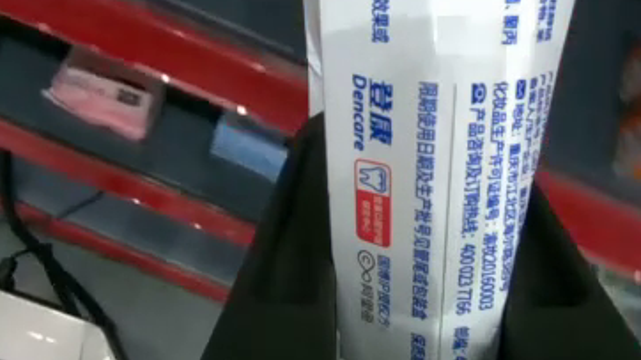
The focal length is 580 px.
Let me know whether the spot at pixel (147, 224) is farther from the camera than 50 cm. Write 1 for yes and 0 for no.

1

